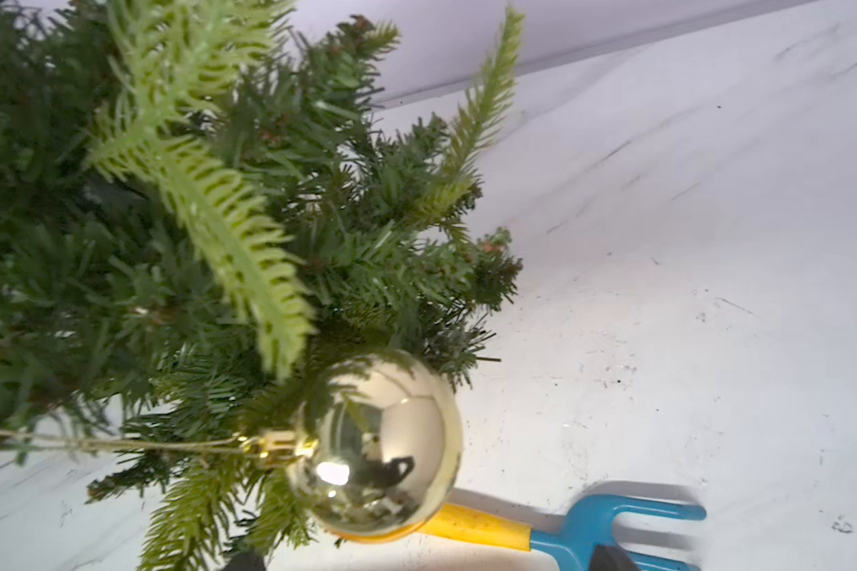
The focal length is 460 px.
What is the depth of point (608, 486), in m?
0.341
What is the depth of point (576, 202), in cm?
43.0
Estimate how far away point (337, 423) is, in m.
0.140
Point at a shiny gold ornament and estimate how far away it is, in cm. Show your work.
Pixel: (372, 470)
Edge pixels: (325, 412), (447, 496)
Size in pixels = √((447 - 325)² + (496 - 412)²) = 148 px
Real size ≈ 4.8 cm
Depth = focal length · real size / size in pixels = 460 · 4.8 / 148 = 14.9 cm
